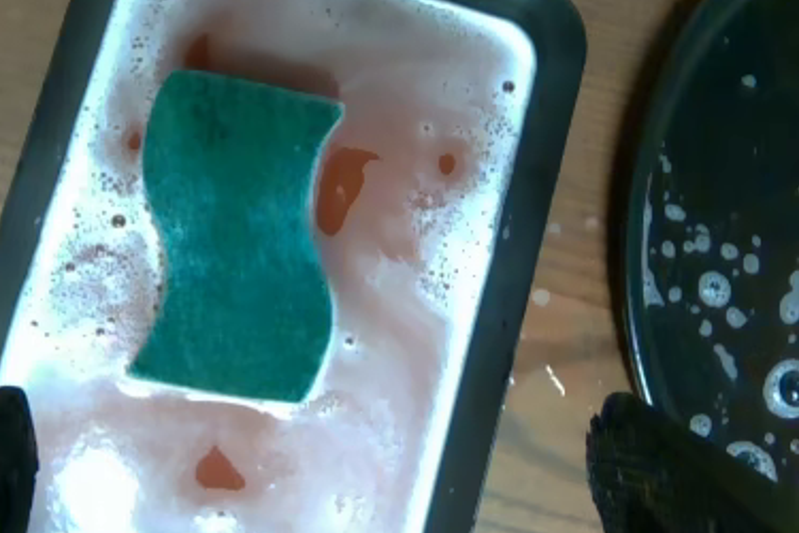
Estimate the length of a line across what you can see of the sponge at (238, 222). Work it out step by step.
True span ≈ 12.1 cm
Edges: (228, 394), (247, 81)
Span in the image = √((247 - 228)² + (394 - 81)²) = 314 px
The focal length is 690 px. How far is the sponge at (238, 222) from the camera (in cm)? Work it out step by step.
Distance = focal length × true span / span in the image = 690 × 12.1 / 314 = 26.6 cm
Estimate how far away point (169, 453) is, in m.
0.269
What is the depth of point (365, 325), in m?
0.281
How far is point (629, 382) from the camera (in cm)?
29.7
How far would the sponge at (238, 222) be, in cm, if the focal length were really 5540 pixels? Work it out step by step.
Distance = focal length × true span / span in the image = 5540 × 12.1 / 314 = 213.5 cm
